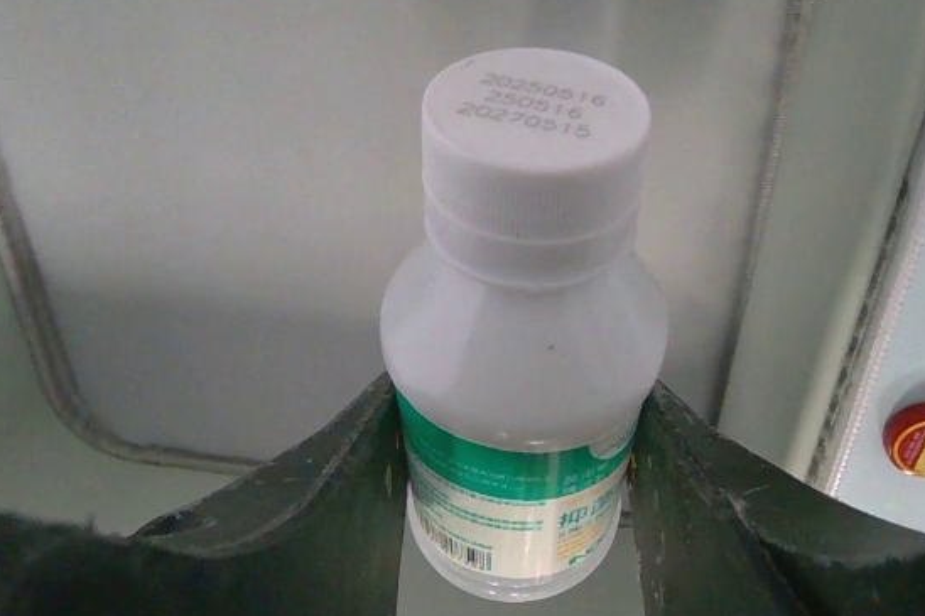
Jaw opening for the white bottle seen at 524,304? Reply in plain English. Just about 4.3 centimetres.
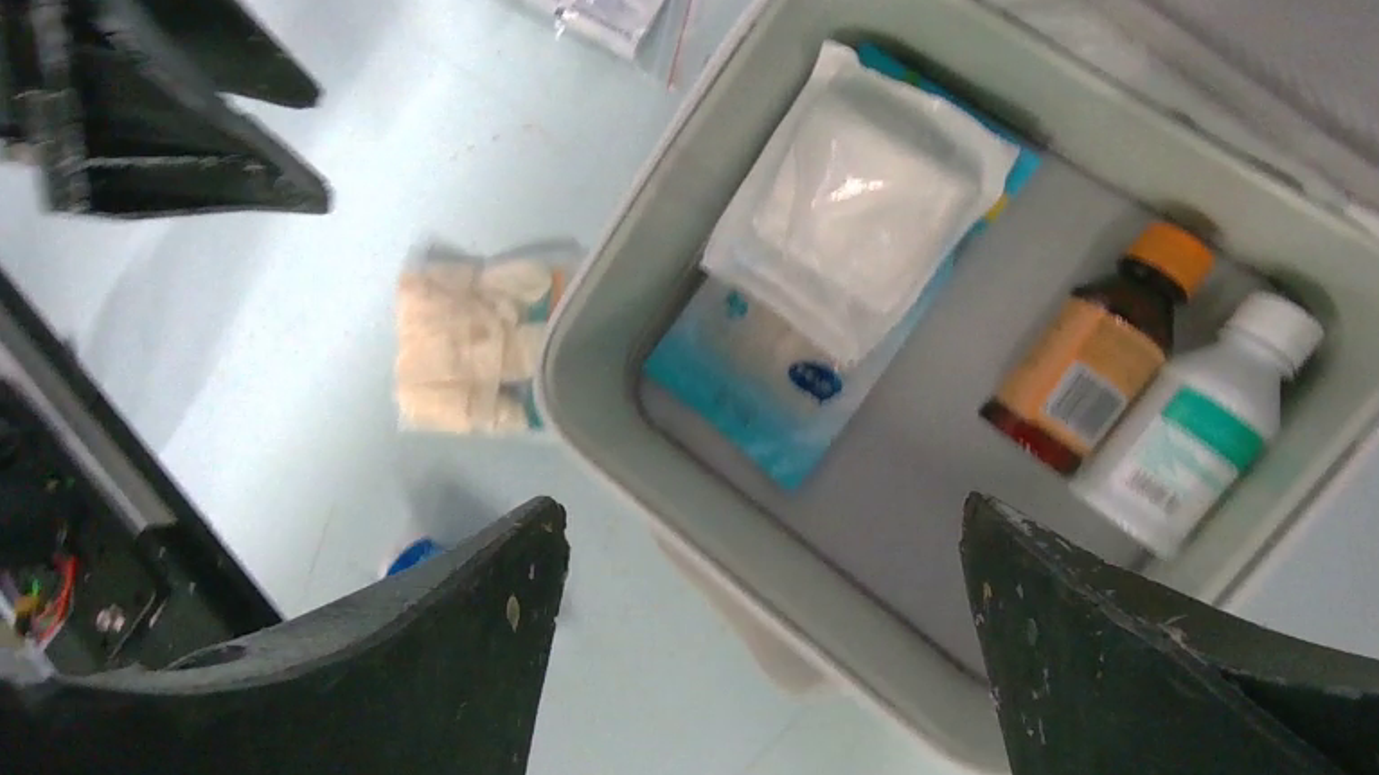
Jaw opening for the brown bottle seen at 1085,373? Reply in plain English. Just about 4.1 centimetres.
